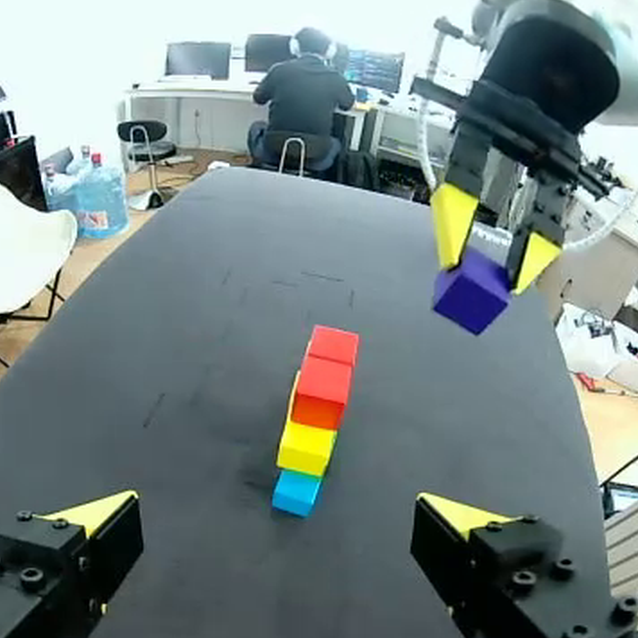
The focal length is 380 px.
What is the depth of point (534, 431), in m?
0.352
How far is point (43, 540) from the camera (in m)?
0.061
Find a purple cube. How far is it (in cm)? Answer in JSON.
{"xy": [470, 291], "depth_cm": 16.0}
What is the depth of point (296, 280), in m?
0.487
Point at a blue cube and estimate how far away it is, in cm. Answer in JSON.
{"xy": [296, 491], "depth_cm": 26.4}
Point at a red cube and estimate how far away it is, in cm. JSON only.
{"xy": [323, 380], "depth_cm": 22.2}
